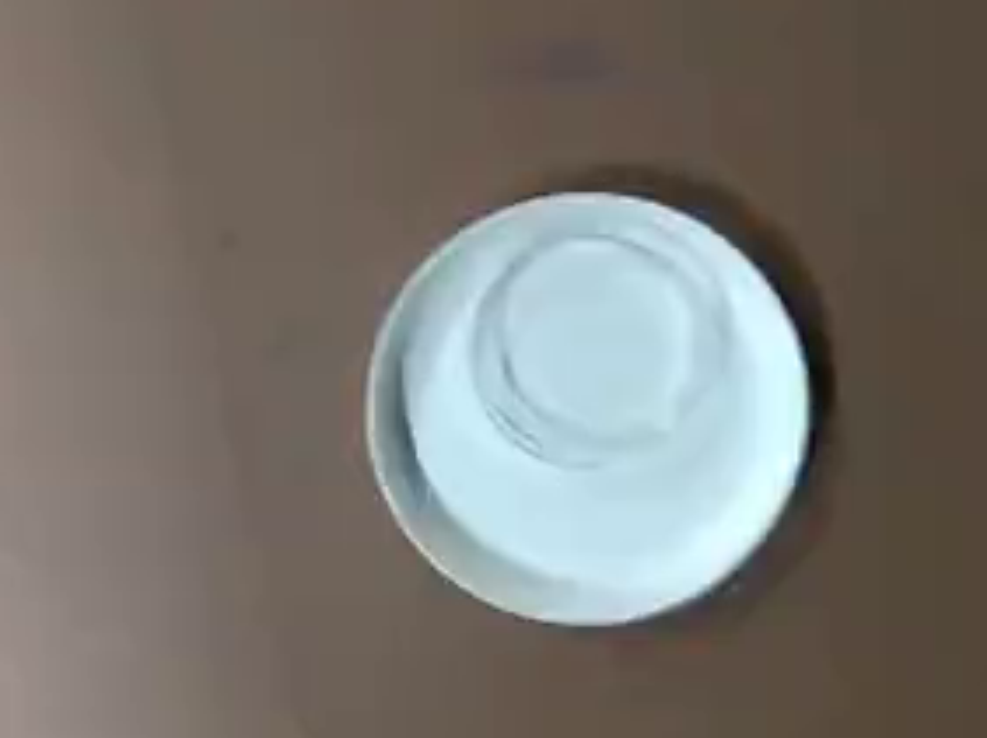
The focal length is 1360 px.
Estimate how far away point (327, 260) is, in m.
0.591
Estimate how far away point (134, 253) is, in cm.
59.7
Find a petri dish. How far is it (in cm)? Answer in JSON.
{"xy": [589, 348], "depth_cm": 58.7}
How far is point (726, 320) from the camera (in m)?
0.580
